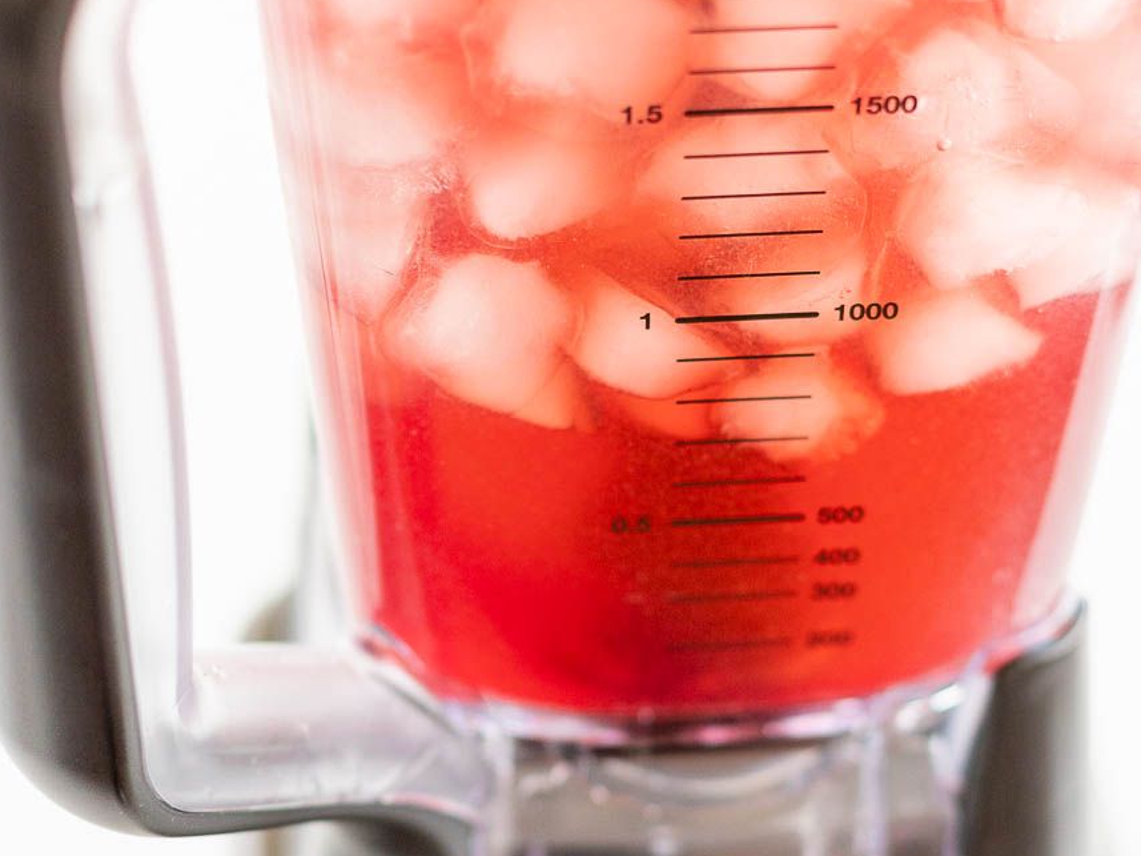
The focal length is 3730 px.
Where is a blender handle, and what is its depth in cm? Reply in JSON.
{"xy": [32, 280], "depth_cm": 57.1}
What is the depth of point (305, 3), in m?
0.615
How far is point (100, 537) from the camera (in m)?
0.604
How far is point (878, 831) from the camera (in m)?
0.740
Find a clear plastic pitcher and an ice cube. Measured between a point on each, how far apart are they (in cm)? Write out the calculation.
Clear plastic pitcher: pixel (735, 169), depth ≈ 63.0 cm
Ice cube: pixel (1004, 216), depth ≈ 64.7 cm
Difference across the image ≈ 4.7 cm
Depth difference = 64.7 - 63.0 = 1.7 cm
Distance = √(difference across the image² + depth difference²) = √(4.7² + 1.7²) = 5.0 cm
